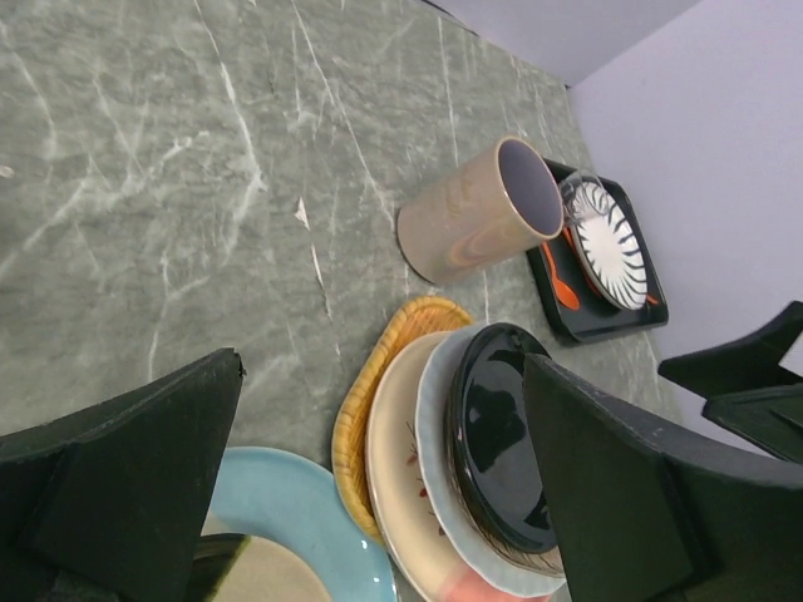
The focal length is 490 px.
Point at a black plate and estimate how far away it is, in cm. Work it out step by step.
Position in the image: (489, 435)
Edge pixels: (493, 325), (504, 541)
Size in pixels = sqrt((504 - 493)^2 + (541 - 325)^2) = 216 px
True size ≈ 13.4 cm
Depth = focal length * true size / size in pixels = 490 * 13.4 / 216 = 30.4 cm
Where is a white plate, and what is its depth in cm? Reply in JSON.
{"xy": [508, 577], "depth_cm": 28.1}
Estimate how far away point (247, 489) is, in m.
0.273
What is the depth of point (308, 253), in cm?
36.2
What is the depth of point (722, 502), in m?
0.056
